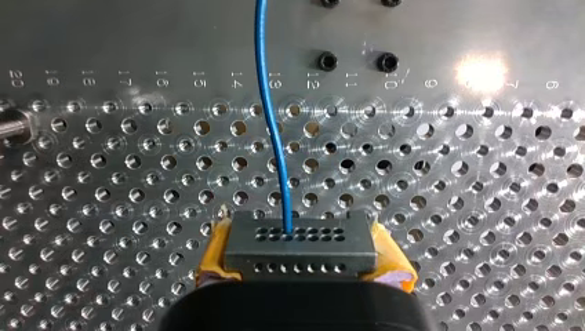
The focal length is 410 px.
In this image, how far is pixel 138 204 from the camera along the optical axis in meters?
0.242

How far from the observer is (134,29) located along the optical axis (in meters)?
0.214

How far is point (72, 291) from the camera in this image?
26.1cm

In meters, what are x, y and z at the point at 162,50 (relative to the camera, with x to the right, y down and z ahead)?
(-0.069, -0.066, 0.216)

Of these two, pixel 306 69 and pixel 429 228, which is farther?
pixel 429 228

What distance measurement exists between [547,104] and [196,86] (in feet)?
0.595

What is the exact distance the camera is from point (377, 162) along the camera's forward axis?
0.227 metres

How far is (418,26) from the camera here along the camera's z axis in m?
0.206

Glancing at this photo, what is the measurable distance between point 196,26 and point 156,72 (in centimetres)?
3.2

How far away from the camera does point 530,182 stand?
0.740 feet

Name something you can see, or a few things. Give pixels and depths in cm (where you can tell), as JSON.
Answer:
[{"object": "dark grey connector", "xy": [300, 242], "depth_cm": 11.9}, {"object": "blue cable", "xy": [272, 124]}]

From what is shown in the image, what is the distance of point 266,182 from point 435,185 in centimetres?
9.4

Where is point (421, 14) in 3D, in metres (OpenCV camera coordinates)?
(0.062, -0.080, 0.204)

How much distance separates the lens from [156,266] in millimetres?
253

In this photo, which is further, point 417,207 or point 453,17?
point 417,207

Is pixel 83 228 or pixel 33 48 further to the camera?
pixel 83 228

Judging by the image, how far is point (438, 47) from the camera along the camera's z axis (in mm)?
208
